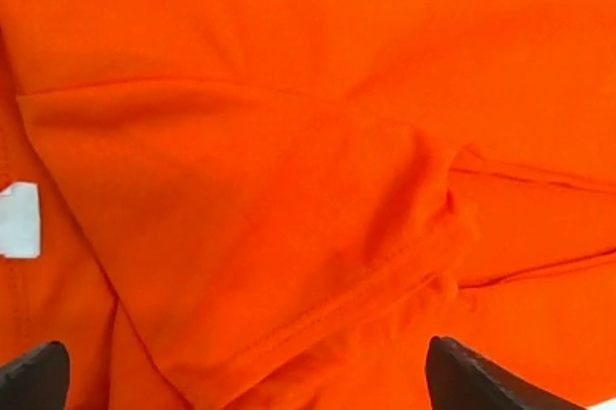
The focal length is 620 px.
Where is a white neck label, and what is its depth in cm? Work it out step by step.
Location: (15, 219)
Endpoints: (14, 184), (14, 258)
Size in the image = 258 - 184 = 74 px
Actual size ≈ 2.6 cm
Distance from the camera = focal length × actual size / size in the image = 620 × 2.6 / 74 = 21.8 cm
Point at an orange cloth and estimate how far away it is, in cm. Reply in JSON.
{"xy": [288, 97], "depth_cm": 25.3}
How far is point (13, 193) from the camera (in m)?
0.216
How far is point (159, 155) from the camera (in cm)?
22.9
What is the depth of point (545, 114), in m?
0.318
